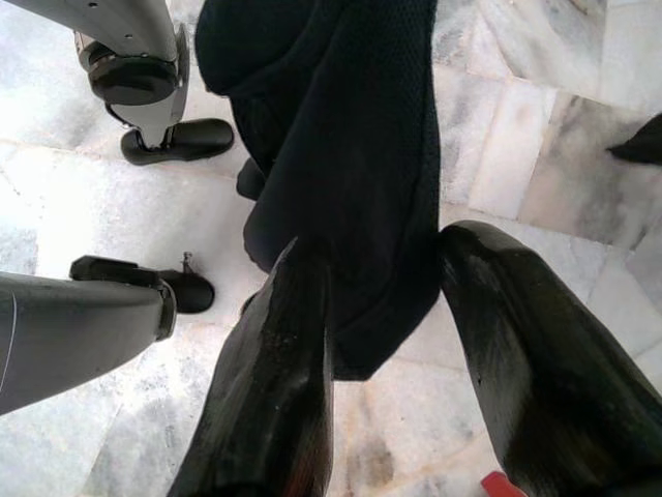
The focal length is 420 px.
Find the depth of the surface at [102, 425].
A. 68.7 centimeters
B. 29.6 centimeters
C. 45.1 centimeters
D. 104.6 centimeters
A.
Tell me how much more distant the surface at [110, 241] is than the surface at [458, 285].
A. 61.3 centimeters
B. 28.0 centimeters
A.
Say which is more distant from the camera: the surface at [644, 56] or the surface at [505, 301].
A. the surface at [644, 56]
B. the surface at [505, 301]
A.
Could you estimate how far the surface at [525, 99] is from the camera?
A. 48.1 centimeters
B. 85.8 centimeters
B.
How far away from the viewer does the surface at [26, 346] sit?
A. 22.7 centimeters
B. 13.7 centimeters
A.
Please estimate how far the surface at [505, 301] lies from the surface at [458, 285].
1.6 centimeters
